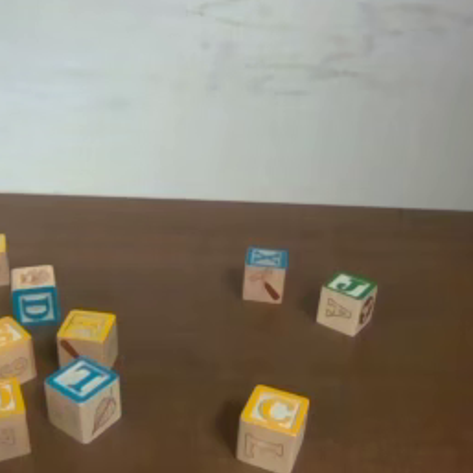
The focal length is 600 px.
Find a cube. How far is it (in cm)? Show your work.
Pixel: (273, 420)
Endpoints: (261, 466), (283, 390)
Apparent size = √((283 − 261)² + (466 − 390)²) = 79 px
True size ≈ 4.1 cm
Distance = focal length × true size / apparent size = 600 × 4.1 / 79 = 31.1 cm
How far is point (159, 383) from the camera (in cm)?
37.3
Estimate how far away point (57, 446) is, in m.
0.327
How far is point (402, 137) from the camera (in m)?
0.586
